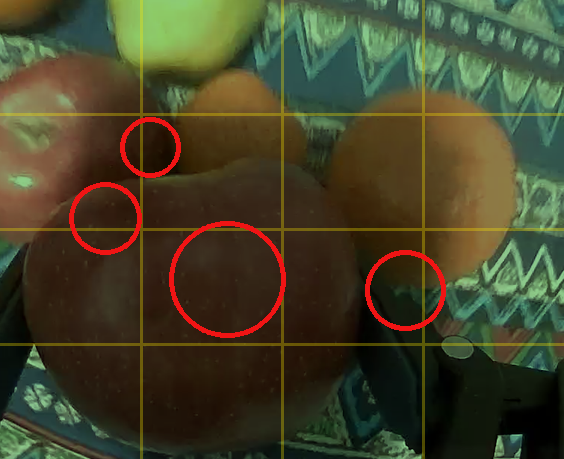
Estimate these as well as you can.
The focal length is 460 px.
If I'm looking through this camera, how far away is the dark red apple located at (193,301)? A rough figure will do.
8 cm.

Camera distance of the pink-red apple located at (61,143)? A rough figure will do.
12 cm.

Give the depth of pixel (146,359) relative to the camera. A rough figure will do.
7 cm.

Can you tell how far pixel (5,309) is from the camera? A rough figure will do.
8 cm.

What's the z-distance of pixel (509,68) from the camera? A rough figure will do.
20 cm.

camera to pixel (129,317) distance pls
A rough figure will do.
7 cm.

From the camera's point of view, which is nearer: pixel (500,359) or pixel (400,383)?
Pixel (400,383).

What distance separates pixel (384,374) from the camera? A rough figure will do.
9 cm.

